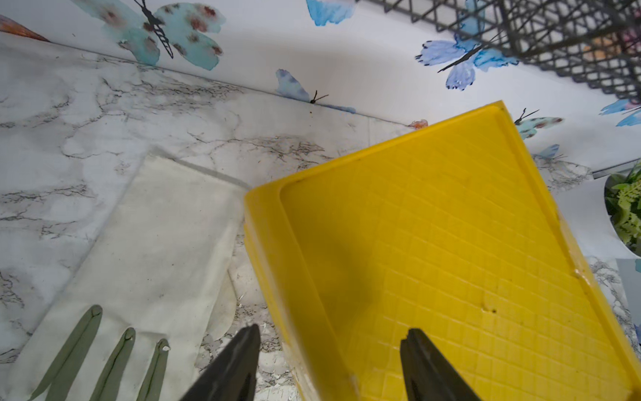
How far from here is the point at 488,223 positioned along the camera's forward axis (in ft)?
0.46

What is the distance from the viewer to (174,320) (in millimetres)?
266

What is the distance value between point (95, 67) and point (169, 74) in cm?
7.9

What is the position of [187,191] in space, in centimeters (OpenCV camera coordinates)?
(-16.1, -1.0, 30.4)

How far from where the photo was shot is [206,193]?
0.31 metres

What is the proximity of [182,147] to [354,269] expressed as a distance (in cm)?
29.7

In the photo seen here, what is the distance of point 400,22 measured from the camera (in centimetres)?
26.0

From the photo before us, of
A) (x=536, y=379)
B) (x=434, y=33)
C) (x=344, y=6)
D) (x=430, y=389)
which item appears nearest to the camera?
(x=430, y=389)

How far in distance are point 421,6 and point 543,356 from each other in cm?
28.6

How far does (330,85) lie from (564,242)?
30.4cm

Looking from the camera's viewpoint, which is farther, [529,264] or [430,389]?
[529,264]

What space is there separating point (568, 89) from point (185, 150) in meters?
0.53

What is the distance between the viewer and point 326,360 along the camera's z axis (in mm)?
100

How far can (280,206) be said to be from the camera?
10.8 cm

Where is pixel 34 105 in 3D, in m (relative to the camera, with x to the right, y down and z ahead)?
(-0.320, -0.100, 0.286)

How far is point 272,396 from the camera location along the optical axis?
0.932 feet

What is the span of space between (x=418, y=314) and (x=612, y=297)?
66.5 cm

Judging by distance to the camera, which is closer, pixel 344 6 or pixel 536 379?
pixel 536 379

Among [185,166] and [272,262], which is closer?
[272,262]

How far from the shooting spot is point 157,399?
24.8 centimetres

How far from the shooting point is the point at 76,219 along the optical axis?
27.1cm

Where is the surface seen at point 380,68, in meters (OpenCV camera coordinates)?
(0.079, -0.161, 0.320)

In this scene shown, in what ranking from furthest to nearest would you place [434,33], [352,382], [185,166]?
[185,166] → [434,33] → [352,382]
